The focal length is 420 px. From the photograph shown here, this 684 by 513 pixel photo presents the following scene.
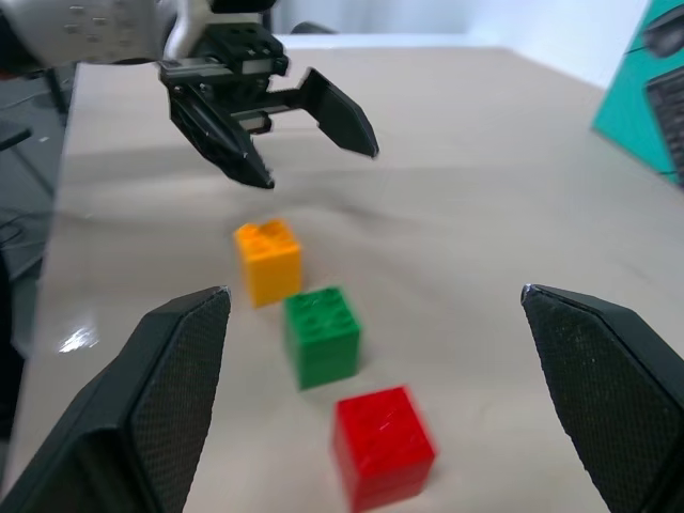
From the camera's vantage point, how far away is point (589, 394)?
0.08m

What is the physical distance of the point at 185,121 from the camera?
9.24 inches

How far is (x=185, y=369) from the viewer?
0.07 metres

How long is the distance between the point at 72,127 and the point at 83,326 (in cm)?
28.2

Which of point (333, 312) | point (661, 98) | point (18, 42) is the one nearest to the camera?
point (333, 312)

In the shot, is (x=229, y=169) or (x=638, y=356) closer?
(x=638, y=356)

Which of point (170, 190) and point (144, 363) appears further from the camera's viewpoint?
point (170, 190)

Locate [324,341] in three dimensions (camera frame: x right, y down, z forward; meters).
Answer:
(-0.005, 0.037, 0.186)

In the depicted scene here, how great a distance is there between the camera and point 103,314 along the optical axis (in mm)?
237

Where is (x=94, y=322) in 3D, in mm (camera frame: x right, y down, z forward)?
(-134, 36, 232)

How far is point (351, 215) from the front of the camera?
1.060 feet

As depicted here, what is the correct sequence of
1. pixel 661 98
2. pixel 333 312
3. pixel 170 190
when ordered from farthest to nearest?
pixel 661 98, pixel 170 190, pixel 333 312

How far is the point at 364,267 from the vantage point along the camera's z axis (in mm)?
278

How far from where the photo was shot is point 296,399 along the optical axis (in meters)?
0.20

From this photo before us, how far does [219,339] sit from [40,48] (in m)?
0.26

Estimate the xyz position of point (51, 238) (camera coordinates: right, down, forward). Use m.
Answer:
(-0.194, -0.012, 0.286)

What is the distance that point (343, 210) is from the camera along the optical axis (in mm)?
328

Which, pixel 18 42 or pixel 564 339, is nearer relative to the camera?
pixel 564 339

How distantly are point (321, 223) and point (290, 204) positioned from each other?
0.114 ft

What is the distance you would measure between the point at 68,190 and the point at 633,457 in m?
0.38

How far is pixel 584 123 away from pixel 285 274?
474 millimetres

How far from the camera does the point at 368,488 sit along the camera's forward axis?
0.15 meters
